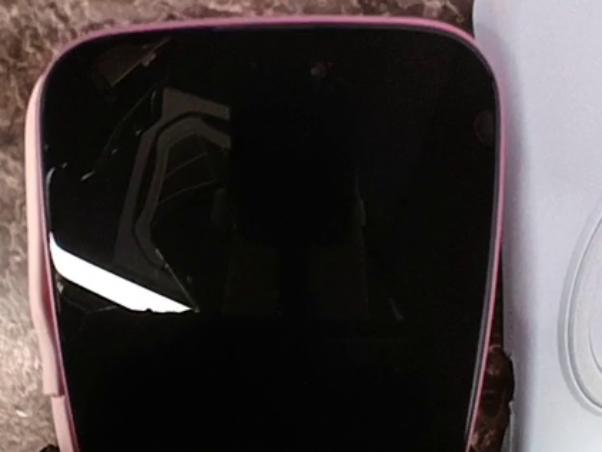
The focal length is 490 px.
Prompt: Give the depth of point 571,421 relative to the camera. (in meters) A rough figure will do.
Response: I'd say 0.09 meters.

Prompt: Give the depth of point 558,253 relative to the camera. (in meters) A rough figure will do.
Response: I'd say 0.09 meters.

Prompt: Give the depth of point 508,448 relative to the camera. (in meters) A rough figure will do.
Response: I'd say 0.10 meters.

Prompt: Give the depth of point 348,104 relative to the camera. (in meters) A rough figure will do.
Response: I'd say 0.07 meters.

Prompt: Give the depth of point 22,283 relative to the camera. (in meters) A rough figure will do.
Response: I'd say 0.08 meters.

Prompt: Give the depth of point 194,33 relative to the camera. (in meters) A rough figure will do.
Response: I'd say 0.07 meters.

